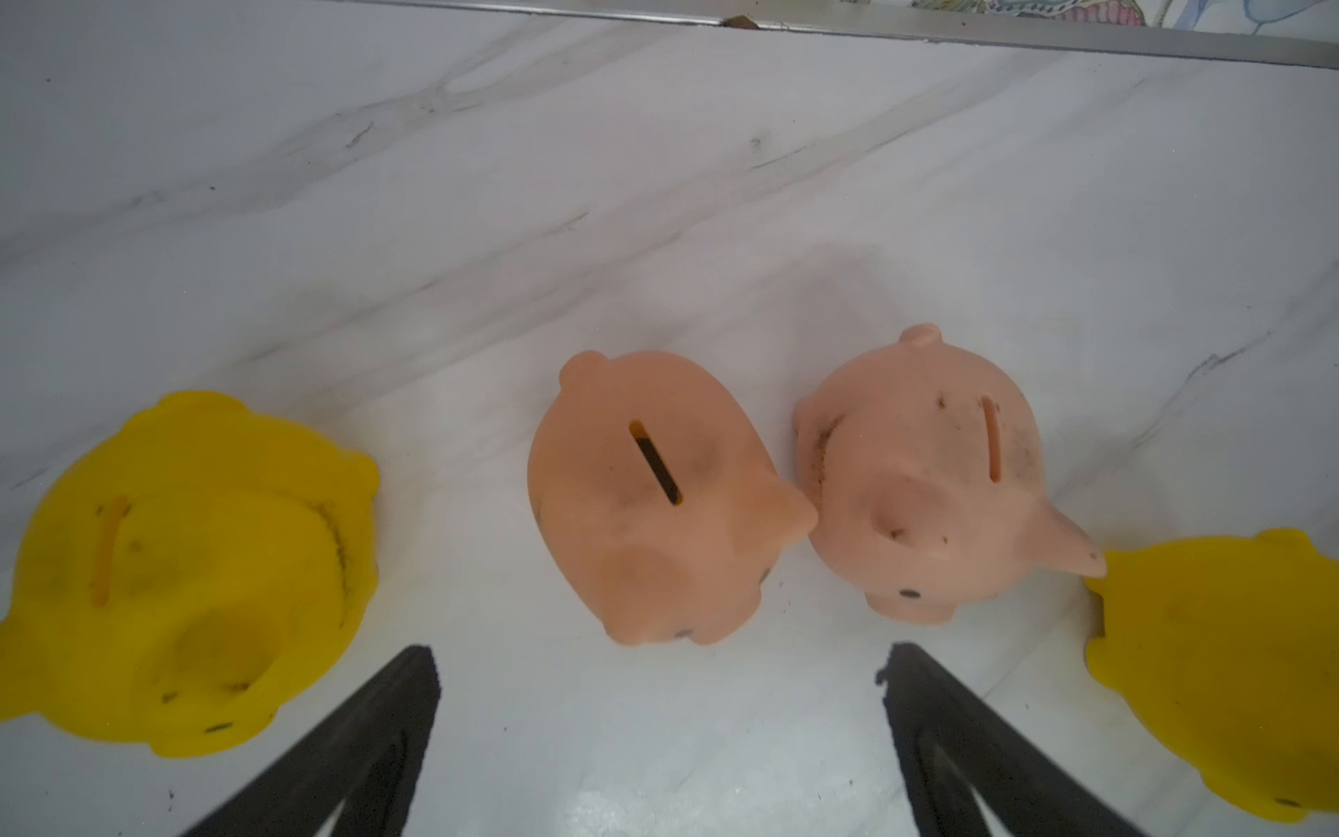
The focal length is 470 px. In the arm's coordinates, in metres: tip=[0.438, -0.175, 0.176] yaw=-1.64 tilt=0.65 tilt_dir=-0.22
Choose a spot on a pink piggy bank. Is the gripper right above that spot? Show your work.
Pink piggy bank: pixel (918, 440)
Spot straight below the gripper: (644, 608)
Error right in the picture ≈ 0.106 m
Error up in the picture ≈ 0.051 m
Picture right, in the arm's axes = (cos(yaw), sin(yaw)) = (cos(-1.64), sin(-1.64)) = (-0.069, -0.998)
Picture up, in the arm's axes = (-sin(yaw), cos(yaw)) = (0.998, -0.069)
Move = error right * picture right + error up * picture up = 0.106 * (-0.069, -0.998) + 0.051 * (0.998, -0.069) = (0.044, -0.109) m
New position = tip + move = (0.438, -0.175) + (0.044, -0.109) = (0.482, -0.284) m
Distance to move = sqrt(0.044^2 + (-0.109)^2) = 0.118 m
Lined up (within 0.02 m)? 0.118 >= 0.02, so no
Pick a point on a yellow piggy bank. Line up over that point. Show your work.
Yellow piggy bank: pixel (1215, 652)
Spot straight below the gripper: (644, 608)
Error right in the picture ≈ 0.262 m
Error up in the picture ≈ -0.034 m
Picture right, in the arm's axes = (cos(yaw), sin(yaw)) = (cos(-1.64), sin(-1.64)) = (-0.069, -0.998)
Picture up, in the arm's axes = (-sin(yaw), cos(yaw)) = (0.998, -0.069)
Move = error right * picture right + error up * picture up = 0.262 * (-0.069, -0.998) + (-0.034) * (0.998, -0.069) = (-0.052, -0.259) m
New position = tip + move = (0.438, -0.175) + (-0.052, -0.259) = (0.386, -0.434) m
Distance to move = sqrt((-0.052)^2 + (-0.259)^2) = 0.264 m
Already lined up (within 0.02 m)? 0.264 >= 0.02, so no
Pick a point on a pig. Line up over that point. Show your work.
Pig: pixel (667, 510)
Spot straight below the gripper: (644, 608)
Error right in the picture ≈ 0.007 m
Error up in the picture ≈ 0.029 m
Picture right, in the arm's axes = (cos(yaw), sin(yaw)) = (cos(-1.64), sin(-1.64)) = (-0.069, -0.998)
Picture up, in the arm's axes = (-sin(yaw), cos(yaw)) = (0.998, -0.069)
Move = error right * picture right + error up * picture up = 0.007 * (-0.069, -0.998) + 0.029 * (0.998, -0.069) = (0.028, -0.009) m
New position = tip + move = (0.438, -0.175) + (0.028, -0.009) = (0.466, -0.184) m
Distance to move = sqrt(0.028^2 + (-0.009)^2) = 0.029 m
Already lined up (within 0.02 m)? 0.029 >= 0.02, so no
